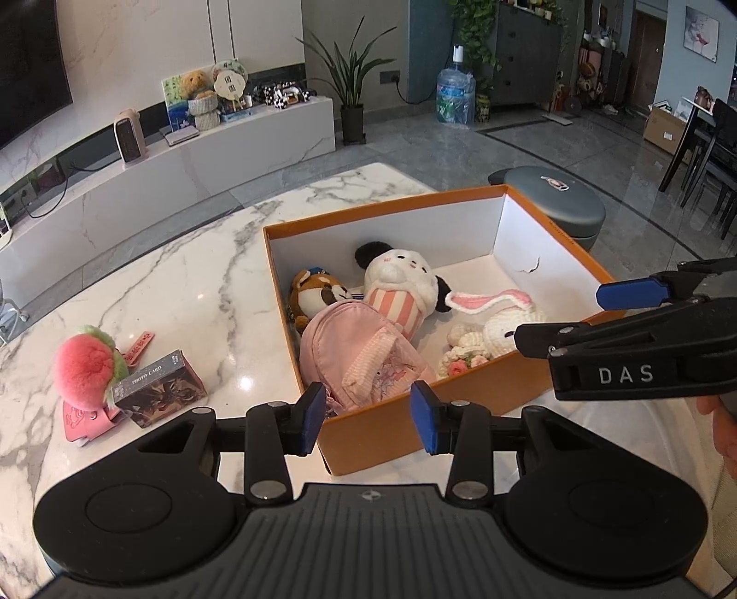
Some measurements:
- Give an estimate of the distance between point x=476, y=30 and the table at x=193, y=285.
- 249.0cm
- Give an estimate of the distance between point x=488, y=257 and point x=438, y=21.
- 232.4cm
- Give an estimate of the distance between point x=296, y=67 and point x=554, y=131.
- 199.9cm
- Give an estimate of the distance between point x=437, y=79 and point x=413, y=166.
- 113.9cm
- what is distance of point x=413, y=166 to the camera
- 158.6cm
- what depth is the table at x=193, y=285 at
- 43.7cm
